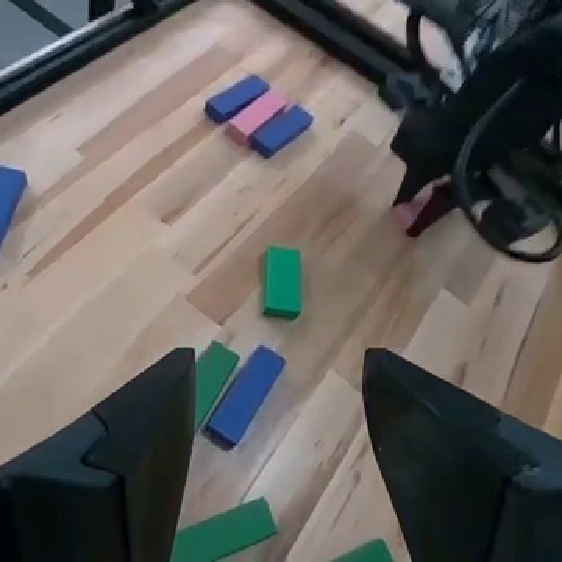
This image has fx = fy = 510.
- If someone meant to list the blue block seen at (2, 194) and the green block seen at (283, 258) from right to left but mistakenly went left to right, which would they name first, the green block seen at (283, 258) or the blue block seen at (2, 194)?
- the blue block
- If the wrist camera rolled 180 degrees about its lens axis, on which side of the blue block seen at (2, 194) would the green block seen at (283, 258) appear, right or left?
- left
